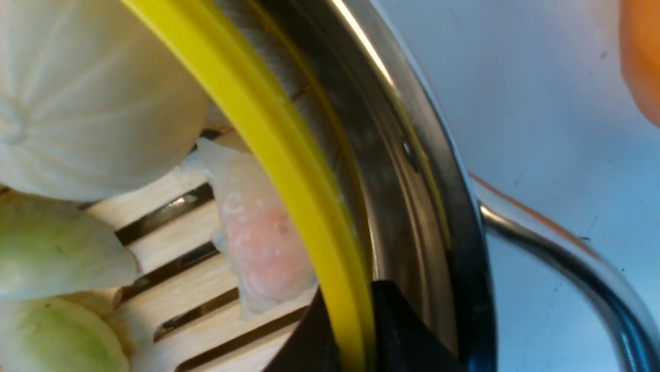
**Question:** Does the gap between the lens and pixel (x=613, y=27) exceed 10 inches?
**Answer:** no

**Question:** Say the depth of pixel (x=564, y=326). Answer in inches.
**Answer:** 6.5 inches

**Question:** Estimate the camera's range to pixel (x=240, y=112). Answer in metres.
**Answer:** 0.067 metres

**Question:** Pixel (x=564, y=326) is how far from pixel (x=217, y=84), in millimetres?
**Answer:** 153 millimetres

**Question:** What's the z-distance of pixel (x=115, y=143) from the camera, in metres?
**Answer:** 0.101 metres

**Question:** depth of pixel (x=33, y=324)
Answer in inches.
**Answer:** 5.6 inches

